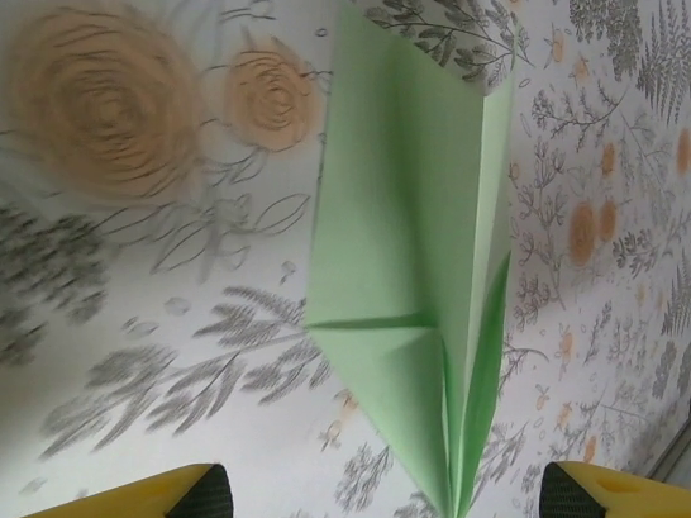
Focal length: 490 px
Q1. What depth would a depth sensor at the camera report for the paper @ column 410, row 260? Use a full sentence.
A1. Along the camera's viewing axis, the paper is 185 mm out.

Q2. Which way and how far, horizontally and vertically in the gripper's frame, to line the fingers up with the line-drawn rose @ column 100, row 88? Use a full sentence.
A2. The gripper should go 61 mm to the left and 68 mm up.

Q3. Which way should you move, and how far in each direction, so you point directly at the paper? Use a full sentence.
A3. The alignment correction needed for the paper in the gripper's frame is 11 mm to the right and 6 mm up.

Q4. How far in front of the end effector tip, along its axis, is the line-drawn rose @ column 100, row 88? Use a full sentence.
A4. The forward offset of the line-drawn rose @ column 100, row 88 from the gripper's fingertips along the gripper's axis is 45 mm.

